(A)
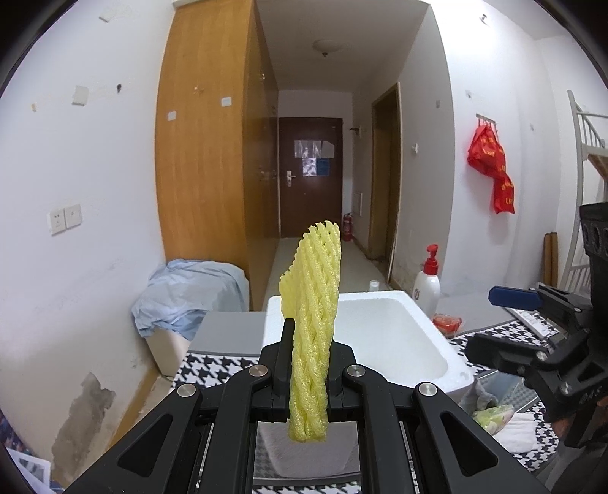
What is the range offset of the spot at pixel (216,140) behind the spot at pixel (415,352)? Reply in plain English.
Relative to the spot at pixel (415,352), the spot at pixel (216,140) is further back by 91.3 cm.
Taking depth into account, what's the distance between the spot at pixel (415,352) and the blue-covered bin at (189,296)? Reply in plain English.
The distance of the spot at pixel (415,352) from the blue-covered bin at (189,296) is about 108.5 cm.
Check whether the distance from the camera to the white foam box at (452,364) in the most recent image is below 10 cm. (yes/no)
no
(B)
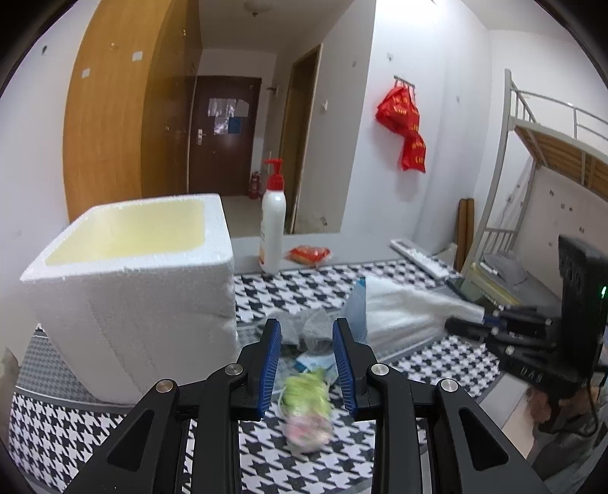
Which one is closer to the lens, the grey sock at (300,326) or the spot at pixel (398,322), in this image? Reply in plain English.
Of the grey sock at (300,326) and the spot at pixel (398,322), nearest the camera position is the spot at pixel (398,322).
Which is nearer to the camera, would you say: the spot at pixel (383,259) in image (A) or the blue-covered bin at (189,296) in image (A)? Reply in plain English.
Looking at the spot at pixel (383,259) in image (A) and the blue-covered bin at (189,296) in image (A), the camera sits closer to the blue-covered bin at (189,296) in image (A).
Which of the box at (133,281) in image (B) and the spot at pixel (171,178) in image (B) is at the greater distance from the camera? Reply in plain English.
Ranking the box at (133,281) in image (B) and the spot at pixel (171,178) in image (B) by depth, the farther comes out as the spot at pixel (171,178) in image (B).
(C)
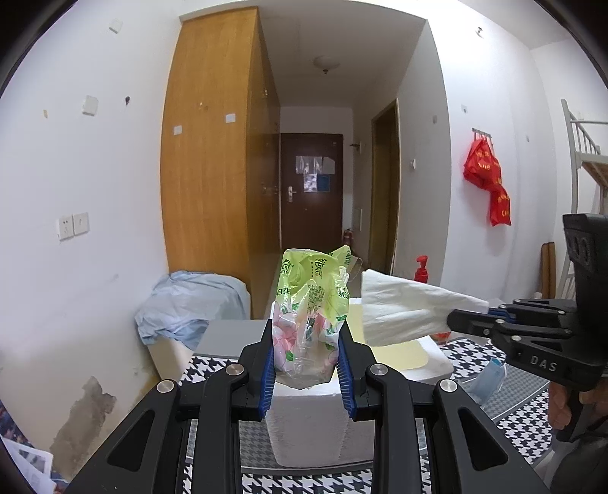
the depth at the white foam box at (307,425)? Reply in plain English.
The z-distance from the camera to the white foam box at (307,425) is 17.2 cm.
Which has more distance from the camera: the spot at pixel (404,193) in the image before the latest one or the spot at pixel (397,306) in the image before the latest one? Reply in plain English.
As for the spot at pixel (397,306) in the image before the latest one and the spot at pixel (404,193) in the image before the latest one, the farther away is the spot at pixel (404,193) in the image before the latest one.
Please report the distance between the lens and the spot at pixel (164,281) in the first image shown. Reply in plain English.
From where the picture was taken, the spot at pixel (164,281) in the first image shown is about 118.8 cm away.
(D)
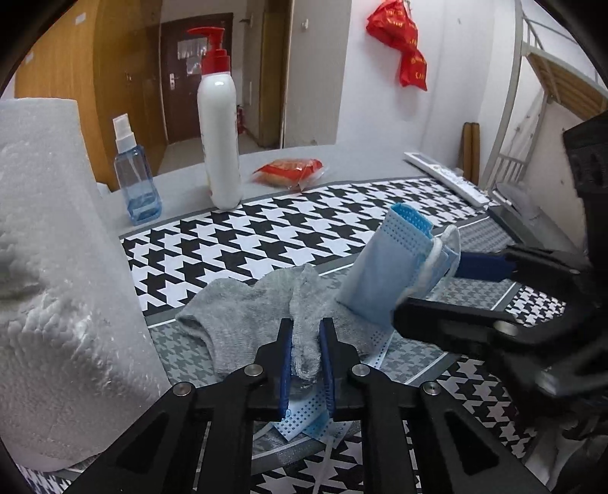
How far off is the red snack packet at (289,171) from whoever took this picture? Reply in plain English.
The estimated depth of the red snack packet at (289,171) from the camera is 27.0 cm.
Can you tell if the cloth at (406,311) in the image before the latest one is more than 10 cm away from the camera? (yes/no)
yes
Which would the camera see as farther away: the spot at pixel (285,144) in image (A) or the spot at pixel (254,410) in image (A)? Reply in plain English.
Of the spot at pixel (285,144) in image (A) and the spot at pixel (254,410) in image (A), the one sitting further away is the spot at pixel (285,144) in image (A).
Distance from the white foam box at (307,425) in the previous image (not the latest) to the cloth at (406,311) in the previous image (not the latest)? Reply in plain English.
The distance from the cloth at (406,311) in the previous image (not the latest) to the white foam box at (307,425) in the previous image (not the latest) is 13.2 cm.
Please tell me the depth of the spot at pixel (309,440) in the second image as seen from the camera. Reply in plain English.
From the look of it, the spot at pixel (309,440) in the second image is 15.7 cm from the camera.
